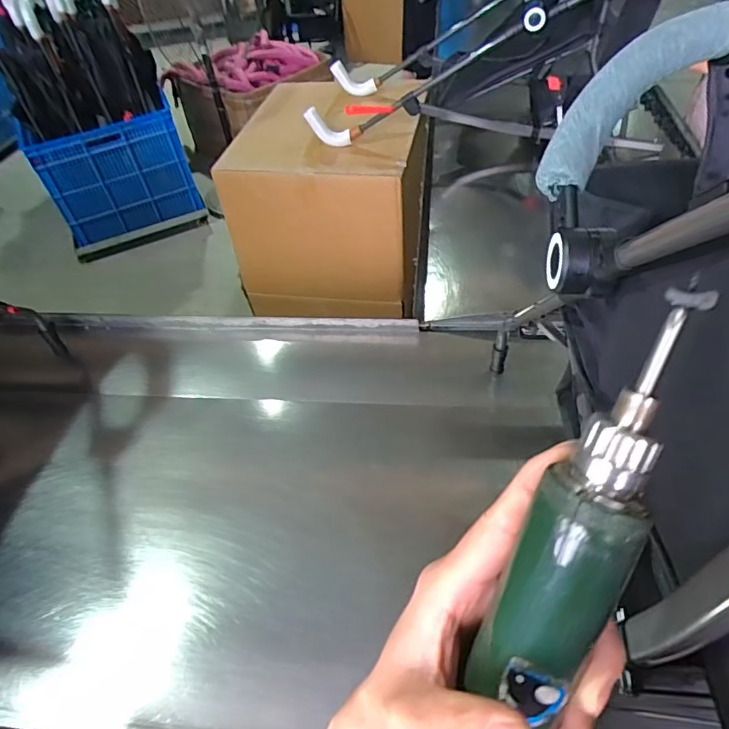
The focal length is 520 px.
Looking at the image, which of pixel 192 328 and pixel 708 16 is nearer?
pixel 708 16

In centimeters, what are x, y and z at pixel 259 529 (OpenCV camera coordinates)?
(-16.4, 25.5, 80.4)

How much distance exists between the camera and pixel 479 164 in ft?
5.11

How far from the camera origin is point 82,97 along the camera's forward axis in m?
2.22

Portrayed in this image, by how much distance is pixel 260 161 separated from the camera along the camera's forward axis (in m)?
1.60

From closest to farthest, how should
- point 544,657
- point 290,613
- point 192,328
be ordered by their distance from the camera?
point 544,657
point 290,613
point 192,328

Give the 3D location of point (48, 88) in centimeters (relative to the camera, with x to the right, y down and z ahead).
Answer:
(-132.3, -115.6, 215.8)

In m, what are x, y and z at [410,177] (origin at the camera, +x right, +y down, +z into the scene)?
(0.131, -0.531, 1.469)

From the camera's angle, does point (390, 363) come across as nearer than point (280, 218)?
Yes

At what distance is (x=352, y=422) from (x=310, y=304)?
3.649ft

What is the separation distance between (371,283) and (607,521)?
5.418 ft

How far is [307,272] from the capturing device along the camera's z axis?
72.97 inches

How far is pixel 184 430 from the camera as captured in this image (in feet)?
3.39

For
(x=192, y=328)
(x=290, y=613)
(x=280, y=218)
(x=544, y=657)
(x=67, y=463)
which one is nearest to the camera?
(x=544, y=657)

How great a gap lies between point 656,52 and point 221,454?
3.082ft

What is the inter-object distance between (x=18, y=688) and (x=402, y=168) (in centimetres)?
139.3

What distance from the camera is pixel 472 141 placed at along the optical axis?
1542mm

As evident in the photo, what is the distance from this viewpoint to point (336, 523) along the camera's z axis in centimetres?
81.8

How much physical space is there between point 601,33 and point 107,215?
2269mm

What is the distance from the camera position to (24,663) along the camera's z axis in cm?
71.2

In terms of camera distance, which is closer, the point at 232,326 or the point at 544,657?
the point at 544,657

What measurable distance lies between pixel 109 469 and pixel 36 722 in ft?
1.23

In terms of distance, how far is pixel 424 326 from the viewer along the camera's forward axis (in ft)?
3.63
